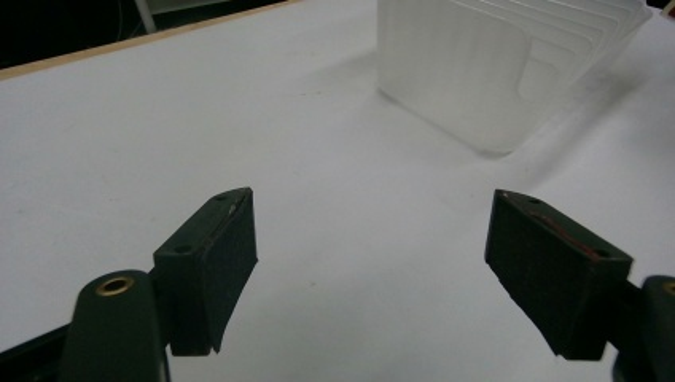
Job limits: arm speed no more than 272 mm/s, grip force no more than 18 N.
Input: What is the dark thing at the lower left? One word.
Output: Gripper
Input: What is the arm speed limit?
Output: 272 mm/s
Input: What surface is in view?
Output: It is a plain white tabletop with a wood-coloured edge.
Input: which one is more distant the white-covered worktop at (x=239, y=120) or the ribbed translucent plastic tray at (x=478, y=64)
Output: The white-covered worktop
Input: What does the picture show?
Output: Two dark gripper jaws are held open over a white tabletop, with a translucent ribbed plastic object near the top right.
